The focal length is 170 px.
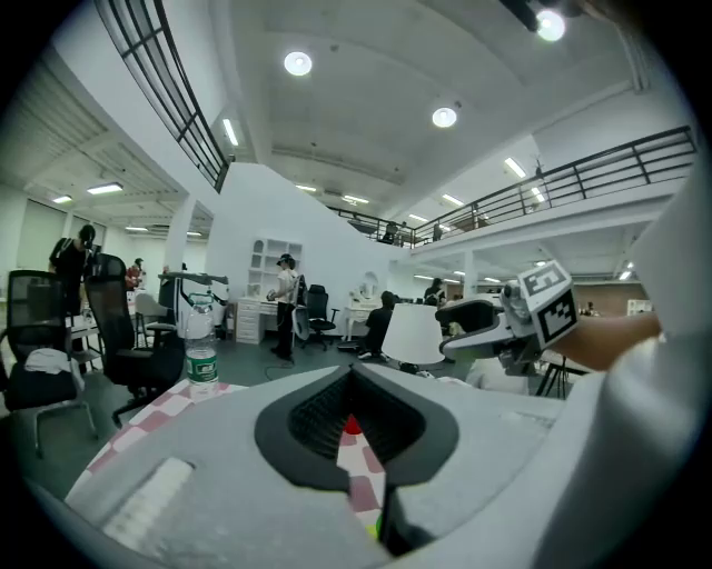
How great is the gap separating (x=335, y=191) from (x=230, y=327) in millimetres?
7260

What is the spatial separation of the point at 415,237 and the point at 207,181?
645.3 centimetres

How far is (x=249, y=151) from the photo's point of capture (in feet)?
12.791

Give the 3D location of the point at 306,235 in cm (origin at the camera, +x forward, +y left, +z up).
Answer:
(330.5, 88.7, 93.6)

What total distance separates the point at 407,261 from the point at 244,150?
277.27 inches

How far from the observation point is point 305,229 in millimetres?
3305

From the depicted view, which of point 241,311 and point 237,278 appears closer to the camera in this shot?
point 241,311

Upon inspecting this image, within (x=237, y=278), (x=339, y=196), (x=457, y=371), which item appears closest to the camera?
(x=457, y=371)

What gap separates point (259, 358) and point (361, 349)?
162.1 centimetres

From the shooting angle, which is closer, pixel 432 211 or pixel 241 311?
pixel 241 311

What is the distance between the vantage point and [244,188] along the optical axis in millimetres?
2944

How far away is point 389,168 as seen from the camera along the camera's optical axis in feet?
18.822

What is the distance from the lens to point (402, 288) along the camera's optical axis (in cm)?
682.1

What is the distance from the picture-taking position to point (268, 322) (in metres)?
3.144

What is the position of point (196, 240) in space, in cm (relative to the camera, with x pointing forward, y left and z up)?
(440.0, 514.4, 135.4)

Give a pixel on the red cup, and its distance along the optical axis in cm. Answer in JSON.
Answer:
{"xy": [352, 425], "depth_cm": 37.0}

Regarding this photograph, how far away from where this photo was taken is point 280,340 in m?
2.308

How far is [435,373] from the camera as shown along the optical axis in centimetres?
222.3
